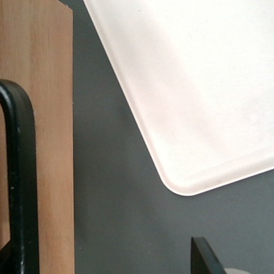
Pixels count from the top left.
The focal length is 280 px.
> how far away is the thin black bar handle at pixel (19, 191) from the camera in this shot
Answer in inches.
About 4.3 inches from the camera.
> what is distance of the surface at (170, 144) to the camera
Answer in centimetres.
It's about 37.5 centimetres away.
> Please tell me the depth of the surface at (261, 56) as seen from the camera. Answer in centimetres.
Approximately 33.3 centimetres.
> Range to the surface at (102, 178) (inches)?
Estimated at 16.3 inches.
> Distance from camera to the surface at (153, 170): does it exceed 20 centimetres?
yes
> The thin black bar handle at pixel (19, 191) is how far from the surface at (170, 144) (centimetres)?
About 28.2 centimetres.
